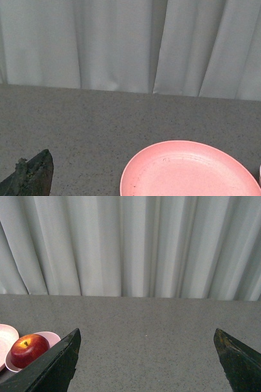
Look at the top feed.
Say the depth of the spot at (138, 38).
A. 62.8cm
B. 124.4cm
A
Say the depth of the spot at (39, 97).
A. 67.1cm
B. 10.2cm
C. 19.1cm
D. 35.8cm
A
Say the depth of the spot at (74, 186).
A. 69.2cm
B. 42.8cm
B
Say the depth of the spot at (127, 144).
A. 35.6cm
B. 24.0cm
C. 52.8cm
C
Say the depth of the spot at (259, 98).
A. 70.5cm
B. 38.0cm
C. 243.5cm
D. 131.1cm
A
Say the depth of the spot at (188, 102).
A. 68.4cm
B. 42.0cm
A
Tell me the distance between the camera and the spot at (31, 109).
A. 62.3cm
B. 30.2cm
A
